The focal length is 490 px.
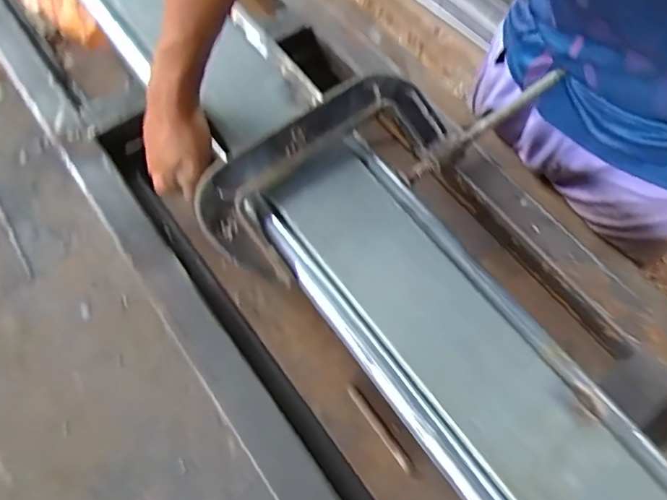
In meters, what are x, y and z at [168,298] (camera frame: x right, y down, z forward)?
(-0.145, 0.043, 0.435)

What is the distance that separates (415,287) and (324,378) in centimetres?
17.9

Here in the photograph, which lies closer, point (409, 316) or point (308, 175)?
point (409, 316)

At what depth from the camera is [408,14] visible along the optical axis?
168.5 centimetres

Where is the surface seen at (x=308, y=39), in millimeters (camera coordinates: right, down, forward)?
(-30, -255, 599)

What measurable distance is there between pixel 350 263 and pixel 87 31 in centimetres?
150.2

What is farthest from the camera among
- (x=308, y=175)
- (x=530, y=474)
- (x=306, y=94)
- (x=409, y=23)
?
(x=409, y=23)

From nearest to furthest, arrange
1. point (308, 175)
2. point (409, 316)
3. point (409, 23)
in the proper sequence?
point (409, 316) → point (308, 175) → point (409, 23)

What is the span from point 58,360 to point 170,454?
0.154m

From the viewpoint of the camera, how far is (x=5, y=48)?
0.603m

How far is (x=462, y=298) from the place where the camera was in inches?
15.33

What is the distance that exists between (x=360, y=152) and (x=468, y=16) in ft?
3.843

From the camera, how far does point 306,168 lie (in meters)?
0.447

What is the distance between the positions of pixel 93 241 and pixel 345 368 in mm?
345

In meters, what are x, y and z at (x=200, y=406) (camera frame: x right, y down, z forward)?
(-0.138, 0.162, 0.512)

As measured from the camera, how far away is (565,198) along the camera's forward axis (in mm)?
607

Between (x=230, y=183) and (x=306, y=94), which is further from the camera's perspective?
(x=306, y=94)

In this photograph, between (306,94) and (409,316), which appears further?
(306,94)

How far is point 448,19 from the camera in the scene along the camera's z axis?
4.776ft

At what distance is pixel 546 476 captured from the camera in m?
0.343

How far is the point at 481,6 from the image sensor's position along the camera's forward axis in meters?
1.394

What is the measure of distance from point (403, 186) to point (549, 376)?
0.675 ft

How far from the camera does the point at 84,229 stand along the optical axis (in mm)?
619
